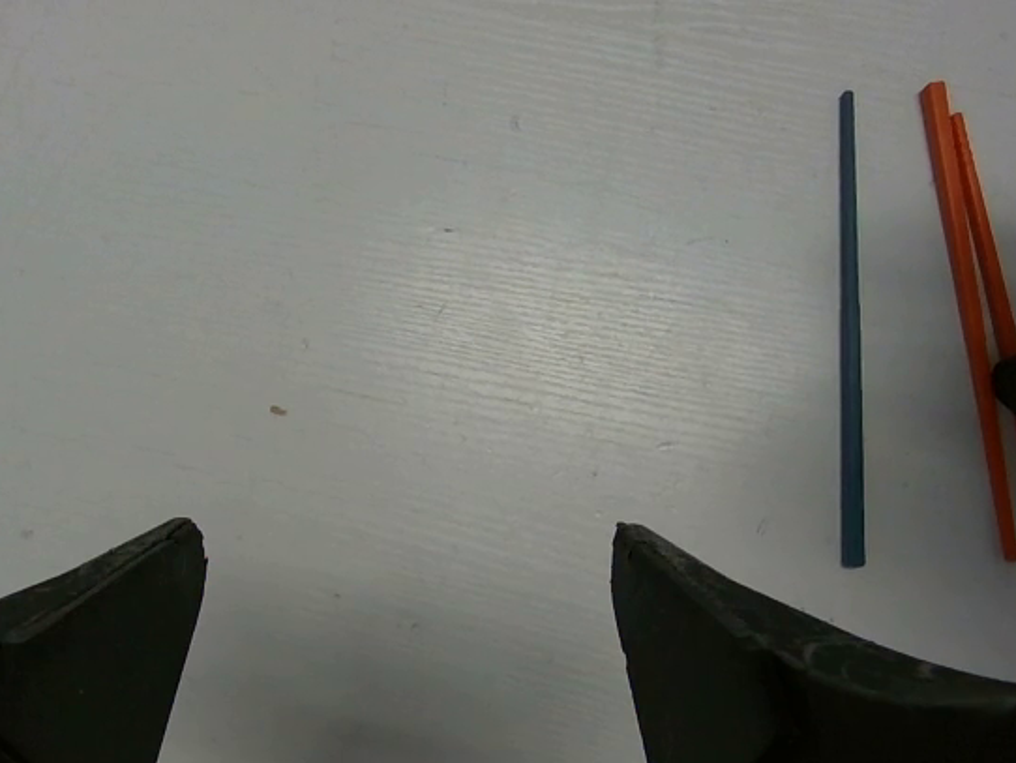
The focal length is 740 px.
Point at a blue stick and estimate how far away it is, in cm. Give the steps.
Position in the image: (850, 340)
Endpoints: (850, 90), (853, 567)
Apparent size = sqrt((853 - 850)^2 + (567 - 90)^2) = 477 px
Actual size: about 18.8 cm
Distance = focal length * actual size / apparent size = 740 * 18.8 / 477 = 29.2 cm
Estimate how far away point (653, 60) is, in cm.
29.7
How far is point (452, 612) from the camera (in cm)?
29.8
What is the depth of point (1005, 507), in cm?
28.0
